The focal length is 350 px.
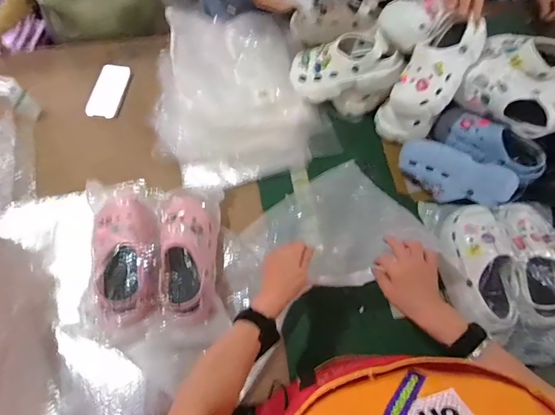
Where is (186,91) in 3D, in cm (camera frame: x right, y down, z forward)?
(-21.5, -27.7, 82.9)

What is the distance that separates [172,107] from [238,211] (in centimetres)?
29.5

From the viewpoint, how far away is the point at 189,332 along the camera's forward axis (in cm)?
68.1

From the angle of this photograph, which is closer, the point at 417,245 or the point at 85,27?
the point at 417,245

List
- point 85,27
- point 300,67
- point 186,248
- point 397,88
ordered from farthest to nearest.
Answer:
1. point 85,27
2. point 300,67
3. point 397,88
4. point 186,248

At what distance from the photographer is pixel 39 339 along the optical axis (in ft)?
2.229

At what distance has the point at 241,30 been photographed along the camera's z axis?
958 mm

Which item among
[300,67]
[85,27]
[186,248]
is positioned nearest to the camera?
[186,248]

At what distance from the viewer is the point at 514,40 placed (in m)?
0.827

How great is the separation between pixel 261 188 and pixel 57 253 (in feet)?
1.506

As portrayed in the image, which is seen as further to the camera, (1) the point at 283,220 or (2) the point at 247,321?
(1) the point at 283,220

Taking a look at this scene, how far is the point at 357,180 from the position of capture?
0.841 meters

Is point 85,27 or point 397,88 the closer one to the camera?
point 397,88

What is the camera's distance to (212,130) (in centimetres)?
82.2

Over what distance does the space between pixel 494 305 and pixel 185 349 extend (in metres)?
0.592

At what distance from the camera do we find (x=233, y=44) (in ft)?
3.120

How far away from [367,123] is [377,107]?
46 mm

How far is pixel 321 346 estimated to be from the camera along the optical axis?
2.113ft

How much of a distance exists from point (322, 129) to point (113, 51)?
0.712m

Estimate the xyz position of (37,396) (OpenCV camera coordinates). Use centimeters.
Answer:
(-43.8, 34.5, 64.2)

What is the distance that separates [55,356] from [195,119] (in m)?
0.565

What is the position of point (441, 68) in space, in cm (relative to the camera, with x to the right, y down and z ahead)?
(34.9, -29.5, 74.1)

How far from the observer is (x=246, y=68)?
0.934 meters
